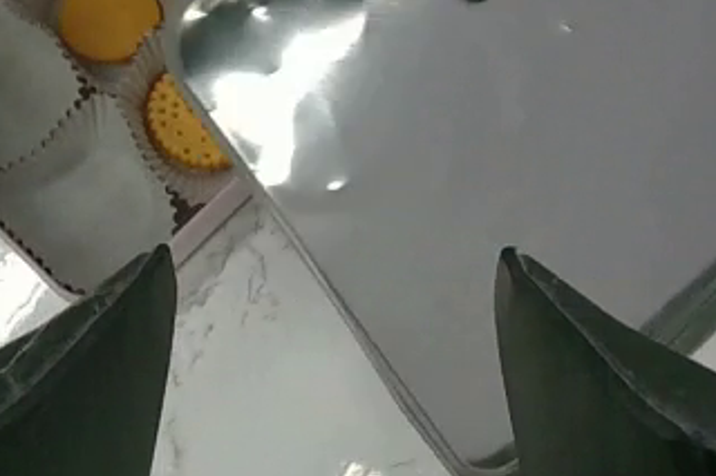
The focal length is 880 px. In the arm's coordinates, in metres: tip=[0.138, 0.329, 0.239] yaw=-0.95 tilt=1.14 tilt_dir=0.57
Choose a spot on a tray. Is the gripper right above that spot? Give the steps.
Tray: pixel (641, 119)
Going straight down, the gripper lands at: (275, 349)
Error right in the picture ≈ 0.109 m
Error up in the picture ≈ 0.065 m
Picture right, in the arm's axes = (cos(yaw), sin(yaw)) = (cos(-0.95), sin(-0.95)) = (0.582, -0.813)
Picture up, in the arm's axes = (-sin(yaw), cos(yaw)) = (0.813, 0.582)
Move = error right × picture right + error up × picture up = 0.109 × (0.582, -0.813) + 0.065 × (0.813, 0.582) = (0.116, -0.051) m
New position = tip + move = (0.138, 0.329) + (0.116, -0.051) = (0.254, 0.278) m
Length of the move = √(0.116² + (-0.051)²) = 0.127 m
Lined up (within 0.02 m)? 0.127 ≥ 0.02, so no
